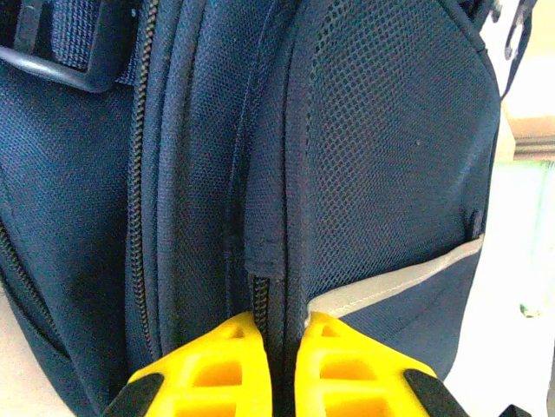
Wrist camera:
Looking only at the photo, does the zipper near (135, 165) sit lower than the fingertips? No.
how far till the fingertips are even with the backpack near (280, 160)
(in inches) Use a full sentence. The along-axis distance from the fingertips to the backpack near (280, 160) works out to 0.2 in.
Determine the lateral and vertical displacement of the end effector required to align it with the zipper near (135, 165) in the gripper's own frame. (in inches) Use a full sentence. It's 1.5 in to the left and 1.7 in up in the gripper's frame.
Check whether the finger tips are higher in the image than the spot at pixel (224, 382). Yes.
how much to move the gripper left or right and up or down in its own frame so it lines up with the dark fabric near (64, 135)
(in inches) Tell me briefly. You'd move 2.8 in to the left and 1.8 in up.
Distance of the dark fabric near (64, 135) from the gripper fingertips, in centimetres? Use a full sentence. From the end effector fingertips to the dark fabric near (64, 135) it is 9.3 cm.
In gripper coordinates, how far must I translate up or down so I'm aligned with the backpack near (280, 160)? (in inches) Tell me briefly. The gripper should go 1.9 in up.
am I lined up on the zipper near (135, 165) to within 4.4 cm no
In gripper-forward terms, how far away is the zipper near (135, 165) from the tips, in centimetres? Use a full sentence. Projected onto the approach axis, the distance from the fingertips to the zipper near (135, 165) comes to 1.5 cm.
